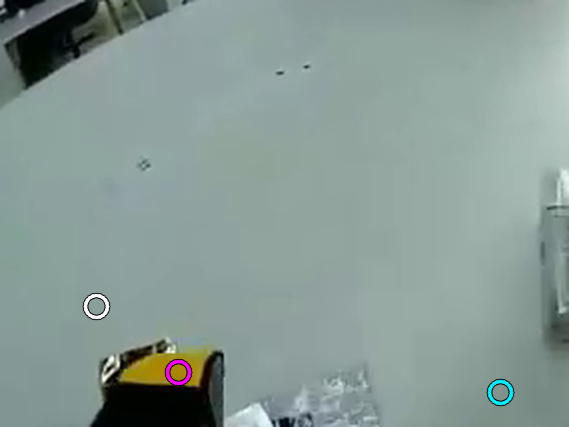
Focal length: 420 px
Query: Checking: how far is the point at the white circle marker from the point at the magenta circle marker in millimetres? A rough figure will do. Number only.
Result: 235
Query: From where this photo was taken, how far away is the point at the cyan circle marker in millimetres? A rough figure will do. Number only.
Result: 184
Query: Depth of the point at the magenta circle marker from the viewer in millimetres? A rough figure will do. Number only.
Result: 102
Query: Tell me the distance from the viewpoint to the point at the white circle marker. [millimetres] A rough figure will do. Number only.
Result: 301
